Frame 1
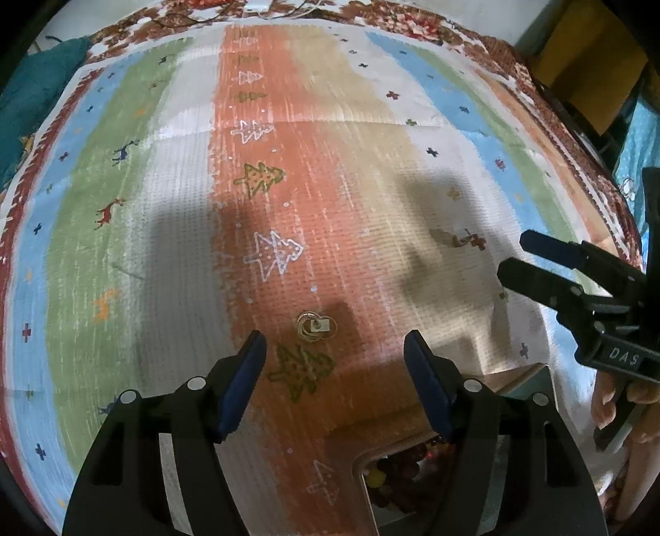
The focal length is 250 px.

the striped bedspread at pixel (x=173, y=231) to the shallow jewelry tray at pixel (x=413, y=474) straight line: 23.7 cm.
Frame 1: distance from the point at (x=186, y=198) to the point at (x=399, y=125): 24.4 cm.
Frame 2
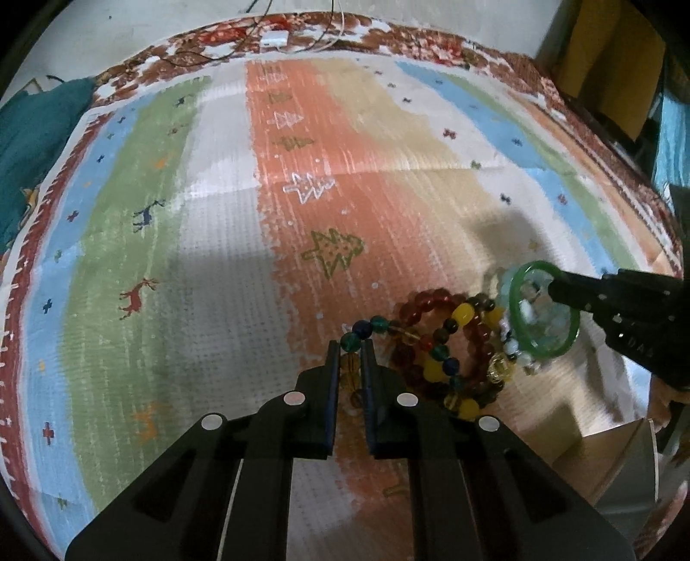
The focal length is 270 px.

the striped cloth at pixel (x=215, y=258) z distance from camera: 16.0 cm.
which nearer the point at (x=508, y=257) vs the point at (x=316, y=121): The point at (x=508, y=257).
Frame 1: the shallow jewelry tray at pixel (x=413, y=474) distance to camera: 11.8 cm.
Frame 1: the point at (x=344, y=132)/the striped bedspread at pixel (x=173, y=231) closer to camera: The striped bedspread at pixel (x=173, y=231).
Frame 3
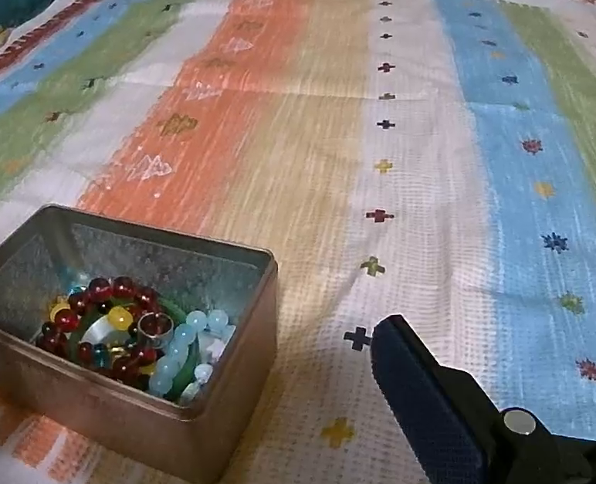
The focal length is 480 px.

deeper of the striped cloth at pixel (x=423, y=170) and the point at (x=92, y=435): The striped cloth at pixel (x=423, y=170).
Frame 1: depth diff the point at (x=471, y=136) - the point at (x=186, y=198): 11.9 cm.
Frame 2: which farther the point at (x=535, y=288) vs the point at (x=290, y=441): The point at (x=535, y=288).
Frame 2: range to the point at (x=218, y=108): 26.0 cm.
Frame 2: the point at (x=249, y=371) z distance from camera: 13.1 cm.
